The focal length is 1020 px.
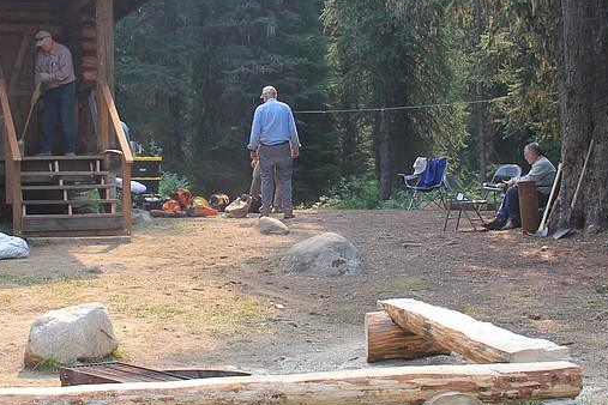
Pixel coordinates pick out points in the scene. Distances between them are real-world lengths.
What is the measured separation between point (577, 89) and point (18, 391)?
10207 mm

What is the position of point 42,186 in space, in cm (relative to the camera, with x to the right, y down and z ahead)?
(-356, -22, 1370)

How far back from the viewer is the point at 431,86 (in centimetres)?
2932

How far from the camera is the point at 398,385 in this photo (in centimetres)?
477

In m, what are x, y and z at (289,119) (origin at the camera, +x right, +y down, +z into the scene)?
(-0.22, -1.25, 15.27)

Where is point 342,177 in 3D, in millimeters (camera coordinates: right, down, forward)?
(1229, -806, 33441)

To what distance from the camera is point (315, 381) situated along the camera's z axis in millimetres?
4736

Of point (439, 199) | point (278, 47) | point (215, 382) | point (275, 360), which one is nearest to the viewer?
point (215, 382)

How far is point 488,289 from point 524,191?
4.28 metres

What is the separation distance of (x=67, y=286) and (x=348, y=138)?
24.6 meters

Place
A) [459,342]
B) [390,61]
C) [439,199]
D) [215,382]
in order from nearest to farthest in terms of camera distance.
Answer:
[215,382], [459,342], [439,199], [390,61]

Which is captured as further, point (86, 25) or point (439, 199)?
point (439, 199)

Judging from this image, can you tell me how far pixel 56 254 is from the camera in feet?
39.1

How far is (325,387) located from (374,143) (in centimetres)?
2667

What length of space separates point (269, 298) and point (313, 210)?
11.4 m

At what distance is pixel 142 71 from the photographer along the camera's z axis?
3234 centimetres

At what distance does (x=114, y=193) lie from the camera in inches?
544

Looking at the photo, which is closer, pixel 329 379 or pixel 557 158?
pixel 329 379

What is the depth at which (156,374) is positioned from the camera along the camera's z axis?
219 inches

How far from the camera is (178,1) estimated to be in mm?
34155

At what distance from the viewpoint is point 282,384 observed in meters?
4.70

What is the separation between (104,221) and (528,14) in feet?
22.1

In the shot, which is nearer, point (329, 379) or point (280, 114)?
point (329, 379)
